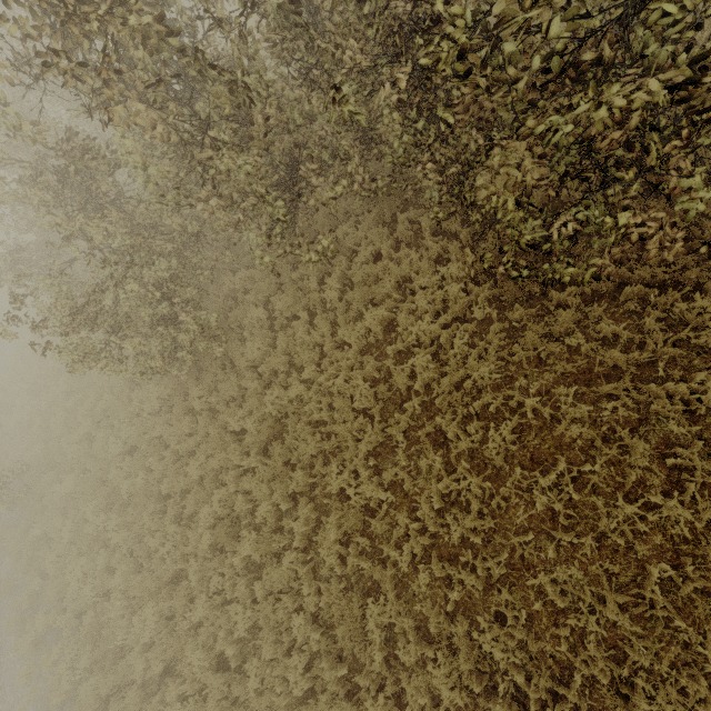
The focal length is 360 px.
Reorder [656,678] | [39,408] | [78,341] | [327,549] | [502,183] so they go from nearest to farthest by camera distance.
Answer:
[502,183], [656,678], [327,549], [78,341], [39,408]

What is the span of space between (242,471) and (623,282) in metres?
8.79

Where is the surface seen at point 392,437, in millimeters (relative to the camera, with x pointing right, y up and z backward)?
(745, -1634, -7113)

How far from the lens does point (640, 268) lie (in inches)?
208

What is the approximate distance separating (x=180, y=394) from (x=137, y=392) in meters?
2.16

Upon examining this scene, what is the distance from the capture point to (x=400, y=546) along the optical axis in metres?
6.42

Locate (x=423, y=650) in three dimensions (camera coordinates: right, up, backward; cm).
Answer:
(107, -462, -557)

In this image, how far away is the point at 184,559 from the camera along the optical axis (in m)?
8.80

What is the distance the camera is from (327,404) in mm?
8086

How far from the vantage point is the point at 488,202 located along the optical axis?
6.58 metres

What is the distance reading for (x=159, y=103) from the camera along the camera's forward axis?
568 cm

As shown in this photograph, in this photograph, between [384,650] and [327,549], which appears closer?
[384,650]

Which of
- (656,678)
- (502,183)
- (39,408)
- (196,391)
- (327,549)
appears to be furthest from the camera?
(39,408)

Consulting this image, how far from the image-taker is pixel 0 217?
12.2 m

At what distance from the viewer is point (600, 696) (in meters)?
4.64

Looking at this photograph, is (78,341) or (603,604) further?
(78,341)

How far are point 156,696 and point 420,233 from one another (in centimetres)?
1207

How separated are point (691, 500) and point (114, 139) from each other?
9.76 metres

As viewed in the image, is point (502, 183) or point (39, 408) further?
point (39, 408)

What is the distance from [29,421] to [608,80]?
20263 millimetres

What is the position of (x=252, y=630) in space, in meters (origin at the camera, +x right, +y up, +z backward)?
(-2.12, -5.67, -7.33)

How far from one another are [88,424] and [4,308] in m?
16.9

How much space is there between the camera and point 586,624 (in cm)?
462
